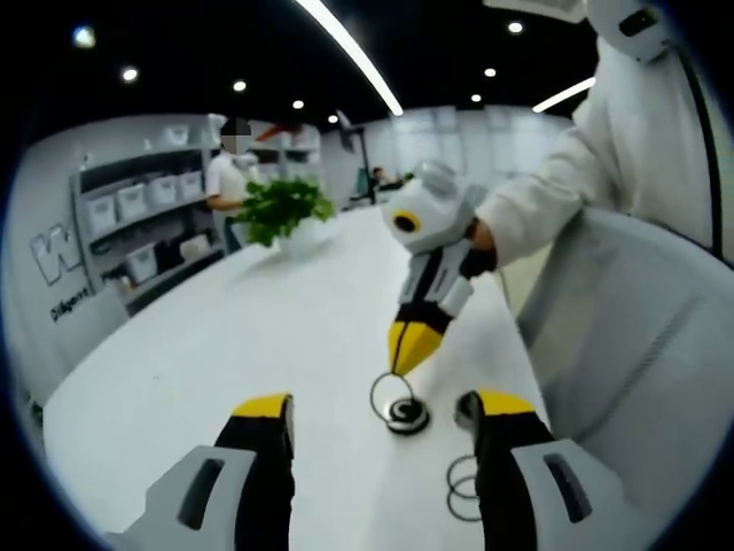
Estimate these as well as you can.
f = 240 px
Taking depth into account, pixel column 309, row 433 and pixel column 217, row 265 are 107.7 centimeters apart.
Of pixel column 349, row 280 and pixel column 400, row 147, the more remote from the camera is pixel column 400, row 147.
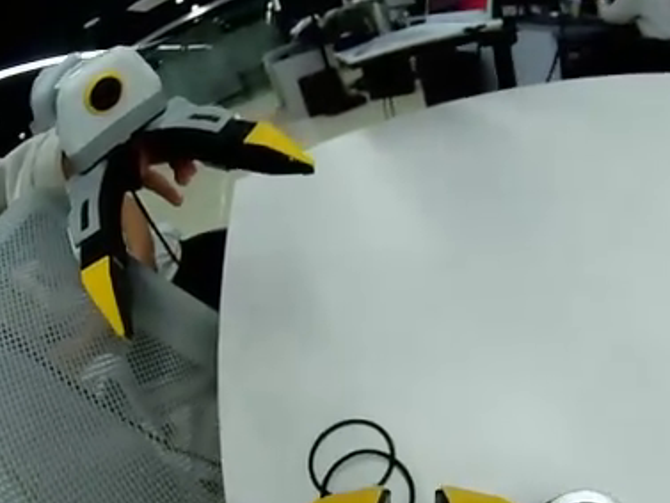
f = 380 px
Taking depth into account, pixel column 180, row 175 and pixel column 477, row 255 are 22.3 centimeters apart.
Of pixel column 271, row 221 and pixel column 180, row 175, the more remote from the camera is pixel column 271, row 221.
